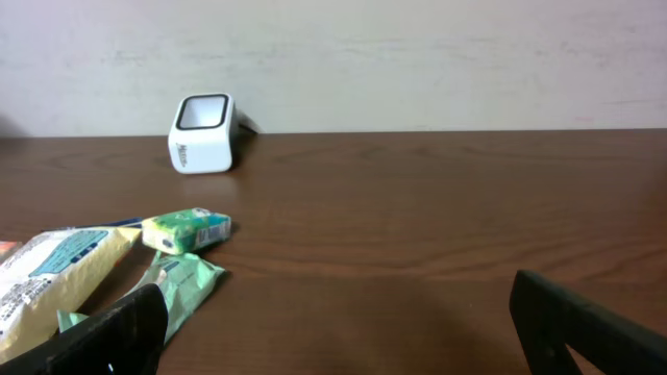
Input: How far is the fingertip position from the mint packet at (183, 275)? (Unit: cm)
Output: 23.3 centimeters
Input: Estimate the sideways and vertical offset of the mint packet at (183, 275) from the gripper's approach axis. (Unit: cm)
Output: left: 12.6 centimeters, down: 11.8 centimeters
